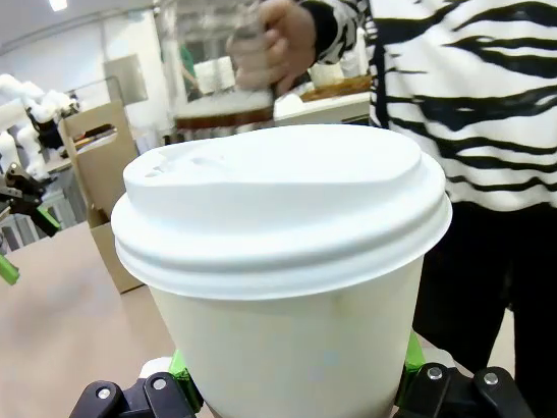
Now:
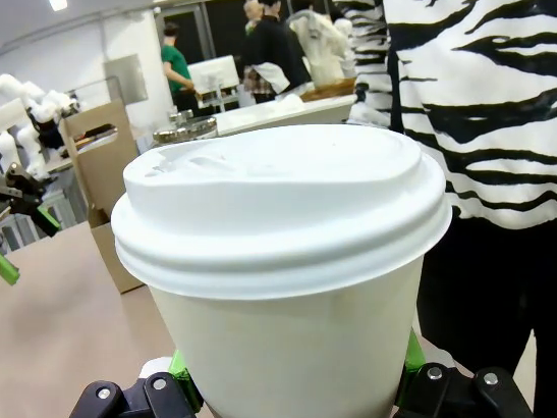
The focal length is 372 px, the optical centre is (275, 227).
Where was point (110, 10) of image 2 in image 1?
[109, 10]
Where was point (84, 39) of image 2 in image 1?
[83, 39]
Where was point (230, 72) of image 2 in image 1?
[228, 73]
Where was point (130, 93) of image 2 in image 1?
[130, 93]
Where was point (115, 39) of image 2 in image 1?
[115, 39]
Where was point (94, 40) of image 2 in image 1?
[93, 40]
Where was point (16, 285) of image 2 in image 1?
[16, 285]
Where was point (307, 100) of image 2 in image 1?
[306, 100]
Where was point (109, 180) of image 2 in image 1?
[109, 181]
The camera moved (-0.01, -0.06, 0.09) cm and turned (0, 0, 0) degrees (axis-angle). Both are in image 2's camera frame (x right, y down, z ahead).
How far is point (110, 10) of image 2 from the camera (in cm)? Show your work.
Match in image 1: (109, 10)
Lens distortion: too large to triangulate
Depth ≈ 491.2 cm
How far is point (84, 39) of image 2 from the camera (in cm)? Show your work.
Match in image 1: (83, 39)
Lens distortion: too large to triangulate
Depth ≈ 497.3 cm
